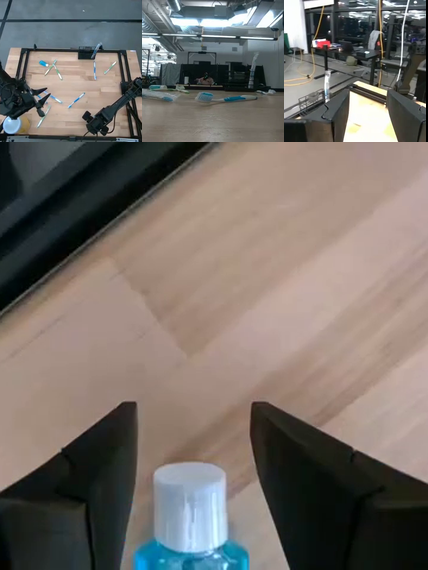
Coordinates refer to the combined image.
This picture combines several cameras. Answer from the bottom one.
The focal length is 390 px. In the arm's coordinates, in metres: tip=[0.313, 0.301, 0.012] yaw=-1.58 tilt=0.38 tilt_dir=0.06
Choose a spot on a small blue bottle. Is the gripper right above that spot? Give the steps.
Small blue bottle: at (190, 551)
Where the gripper would land: (194, 407)
Gap right in the picture ≈ -0.002 m
Gap up in the picture ≈ -0.041 m
Picture right, in the arm's axes = (cos(yaw), sin(yaw)) = (cos(-1.58), sin(-1.58)) = (-0.009, -1.000)
Picture up, in the arm's axes = (-sin(yaw), cos(yaw)) = (1.000, -0.009)
Move = gap right · picture right + gap up · picture up = -0.002 · (-0.009, -1.000) + (-0.041) · (1.000, -0.009) = (-0.041, 0.002) m
New position = tip + move = (0.313, 0.301) + (-0.041, 0.002) = (0.272, 0.303) m
Distance to move = √((-0.041)² + 0.002²) = 0.041 m
Lined up (within 0.02 m)? 0.041 ≥ 0.02, so no
